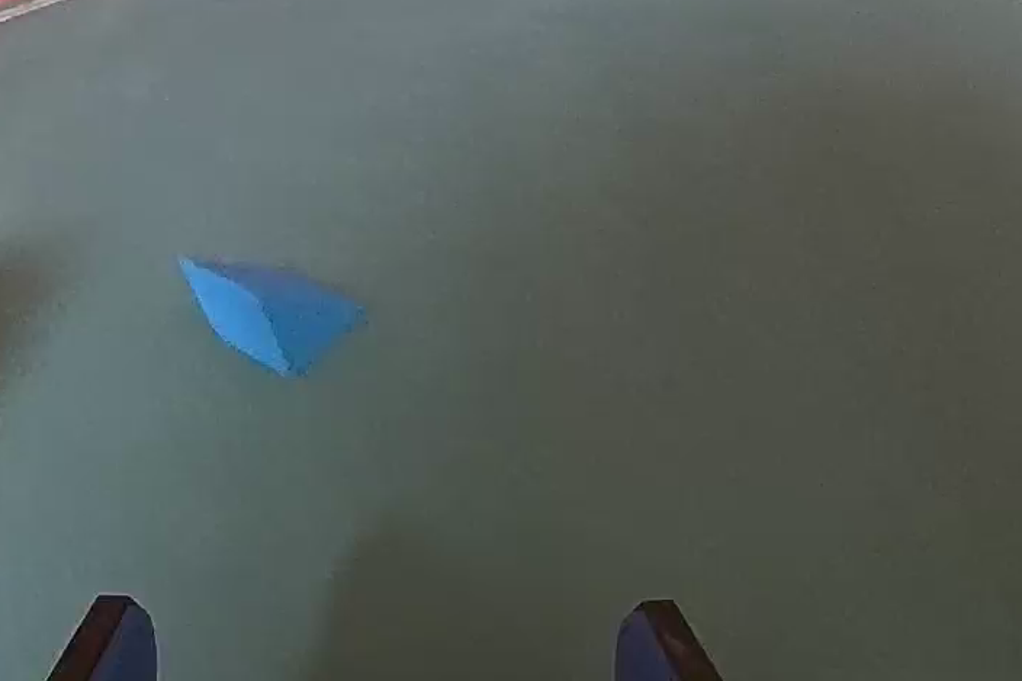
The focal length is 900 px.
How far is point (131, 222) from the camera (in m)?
0.275
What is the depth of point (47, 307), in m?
0.256
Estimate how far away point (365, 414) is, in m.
0.198
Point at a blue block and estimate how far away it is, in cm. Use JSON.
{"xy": [269, 315], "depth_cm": 19.6}
